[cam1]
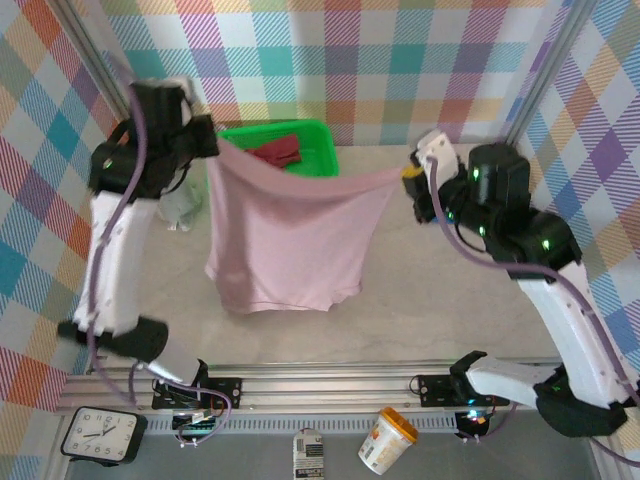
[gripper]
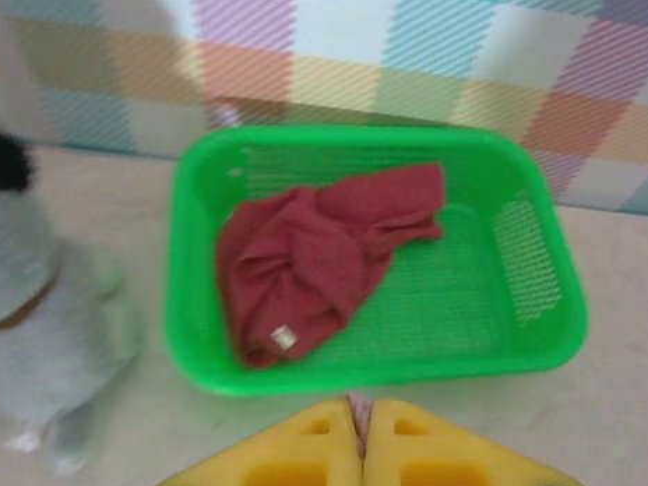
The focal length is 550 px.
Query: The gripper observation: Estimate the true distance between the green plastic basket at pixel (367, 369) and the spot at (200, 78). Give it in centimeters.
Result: 33.3 cm
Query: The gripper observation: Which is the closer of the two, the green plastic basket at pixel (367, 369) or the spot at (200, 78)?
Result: the green plastic basket at pixel (367, 369)
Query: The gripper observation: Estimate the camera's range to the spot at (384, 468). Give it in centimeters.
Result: 6.8 cm
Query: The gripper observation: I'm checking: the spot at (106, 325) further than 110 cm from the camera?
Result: nope
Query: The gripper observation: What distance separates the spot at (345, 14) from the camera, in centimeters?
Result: 48.0 cm
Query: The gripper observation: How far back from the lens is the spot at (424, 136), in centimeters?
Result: 57.5 cm
